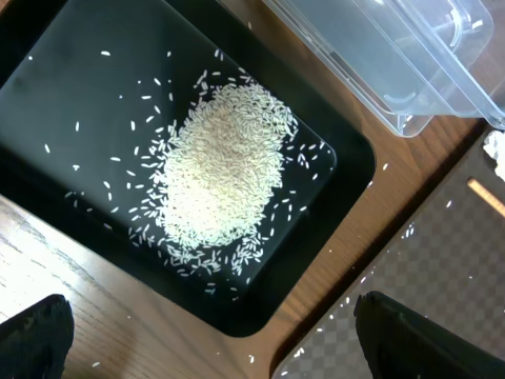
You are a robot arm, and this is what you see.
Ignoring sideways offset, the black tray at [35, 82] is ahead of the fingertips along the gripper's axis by 18 cm.
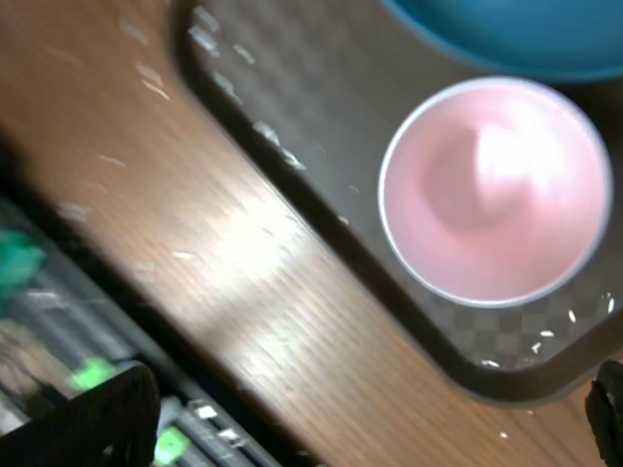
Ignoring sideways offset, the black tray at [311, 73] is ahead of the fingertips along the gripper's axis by 18 cm.
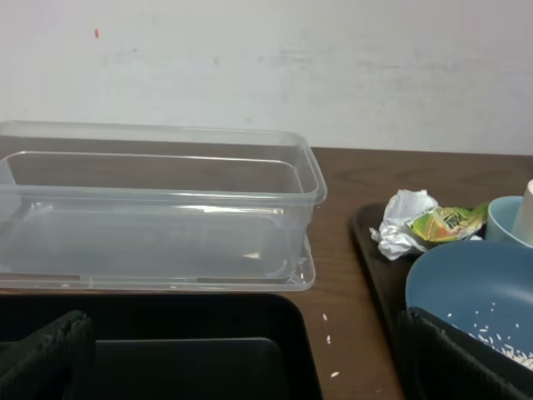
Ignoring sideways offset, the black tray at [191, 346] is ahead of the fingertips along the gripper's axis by 13 cm.
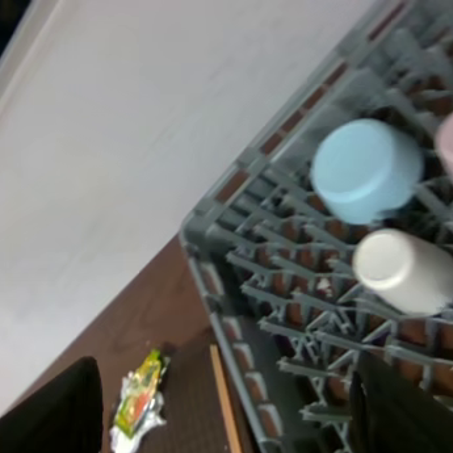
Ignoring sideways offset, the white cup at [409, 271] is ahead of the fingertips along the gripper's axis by 24 cm.
